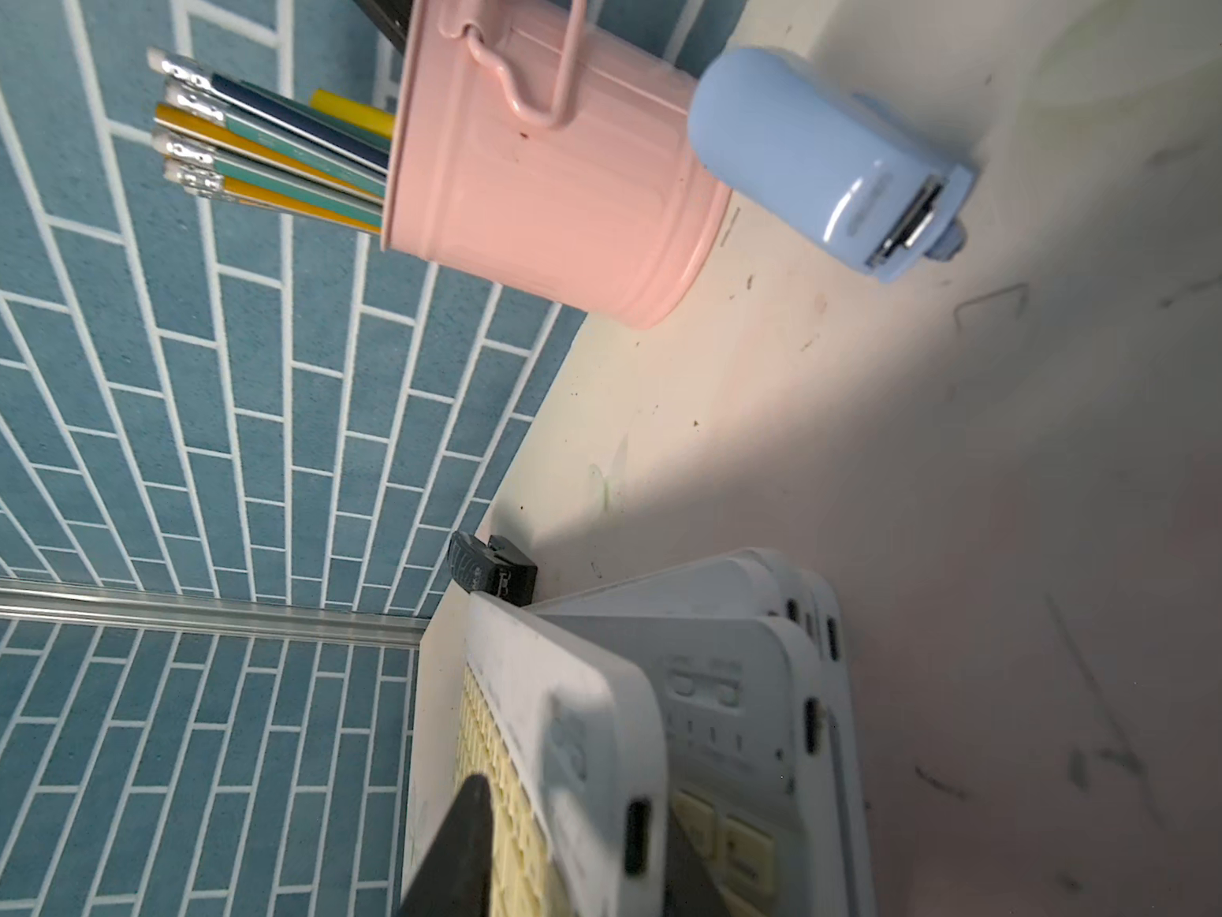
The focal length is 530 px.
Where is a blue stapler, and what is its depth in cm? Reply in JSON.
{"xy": [807, 147], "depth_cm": 10.9}
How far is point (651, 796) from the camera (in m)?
0.060
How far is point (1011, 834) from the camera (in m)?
0.086
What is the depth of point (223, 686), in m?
0.650
